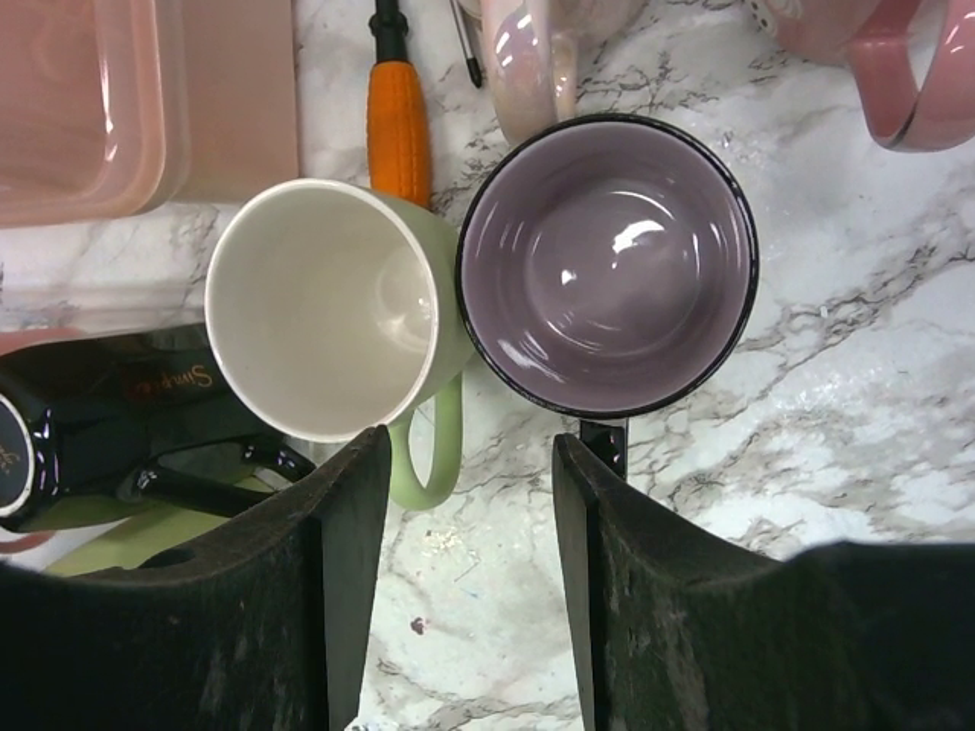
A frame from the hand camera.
Moving the orange-handled screwdriver at x=398, y=136 over to the purple-lined mug at x=607, y=259 requires a horizontal shift in the frame to the right.
As the camera sees it, getting the light green mug at x=337, y=328 to the purple-lined mug at x=607, y=259 takes a move of 0.111 meters to the right, 0.029 meters up and 0.009 meters forward.
the on-screen vertical direction for getting the orange-handled screwdriver at x=398, y=136 to the purple-lined mug at x=607, y=259 is down
